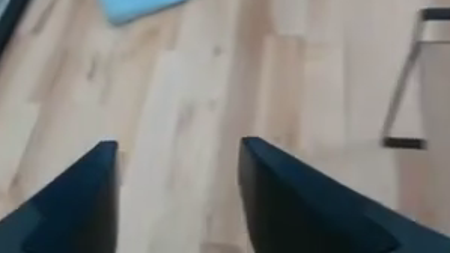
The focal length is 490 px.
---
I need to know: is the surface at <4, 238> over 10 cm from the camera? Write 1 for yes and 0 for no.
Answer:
0
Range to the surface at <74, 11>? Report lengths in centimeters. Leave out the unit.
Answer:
67.0
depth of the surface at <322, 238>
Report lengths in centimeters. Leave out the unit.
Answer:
7.4
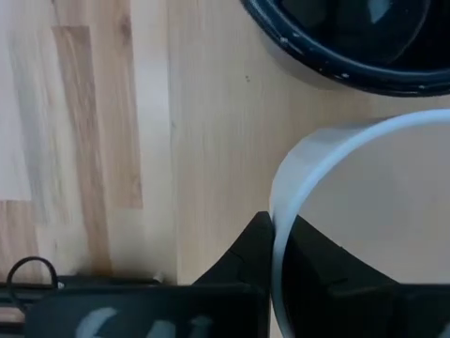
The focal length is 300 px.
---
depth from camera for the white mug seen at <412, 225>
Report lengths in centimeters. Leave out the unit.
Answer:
12.7
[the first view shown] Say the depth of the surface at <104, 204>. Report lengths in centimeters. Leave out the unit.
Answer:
8.2
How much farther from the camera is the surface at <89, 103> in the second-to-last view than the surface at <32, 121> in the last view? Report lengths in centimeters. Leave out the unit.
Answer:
23.7
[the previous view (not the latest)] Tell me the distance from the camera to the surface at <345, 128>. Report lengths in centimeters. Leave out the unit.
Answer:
53.4
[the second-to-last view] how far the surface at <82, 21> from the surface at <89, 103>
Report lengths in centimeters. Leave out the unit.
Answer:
14.6
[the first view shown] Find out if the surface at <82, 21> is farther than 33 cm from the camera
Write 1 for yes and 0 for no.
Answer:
1
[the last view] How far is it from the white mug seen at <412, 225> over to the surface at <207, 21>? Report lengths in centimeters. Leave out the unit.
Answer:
14.0
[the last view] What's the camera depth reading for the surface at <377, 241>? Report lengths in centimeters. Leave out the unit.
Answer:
13.0
